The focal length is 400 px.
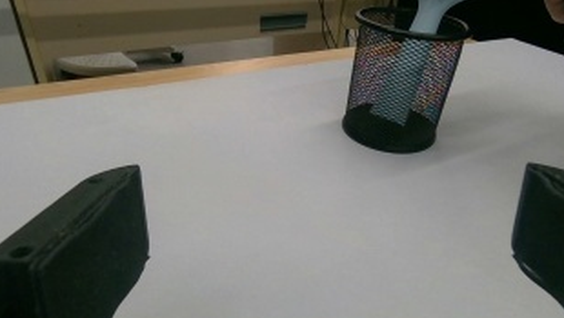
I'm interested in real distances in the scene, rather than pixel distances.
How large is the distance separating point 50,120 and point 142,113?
7.5cm

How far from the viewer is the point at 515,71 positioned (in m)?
0.51

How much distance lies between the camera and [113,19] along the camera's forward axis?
1.30m

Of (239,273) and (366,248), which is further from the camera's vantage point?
(366,248)

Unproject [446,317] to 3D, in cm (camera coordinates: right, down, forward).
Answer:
(8.1, 7.8, 19.2)

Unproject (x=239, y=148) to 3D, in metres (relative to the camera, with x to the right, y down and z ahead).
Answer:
(-0.034, -0.009, 0.316)

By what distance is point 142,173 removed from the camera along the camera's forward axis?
279 mm

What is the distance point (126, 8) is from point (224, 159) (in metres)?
1.21

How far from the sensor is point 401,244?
9.17 inches

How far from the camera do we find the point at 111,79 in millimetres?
468

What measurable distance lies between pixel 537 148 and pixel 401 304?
0.771 feet

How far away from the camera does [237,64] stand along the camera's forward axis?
0.53 metres

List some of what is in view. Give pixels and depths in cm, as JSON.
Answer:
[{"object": "cup", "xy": [402, 82], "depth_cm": 29.2}]

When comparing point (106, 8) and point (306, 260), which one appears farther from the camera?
point (106, 8)

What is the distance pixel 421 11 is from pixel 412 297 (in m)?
0.23

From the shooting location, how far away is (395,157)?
1.038 feet

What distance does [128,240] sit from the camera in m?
0.08

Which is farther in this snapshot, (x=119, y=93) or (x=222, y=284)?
(x=119, y=93)
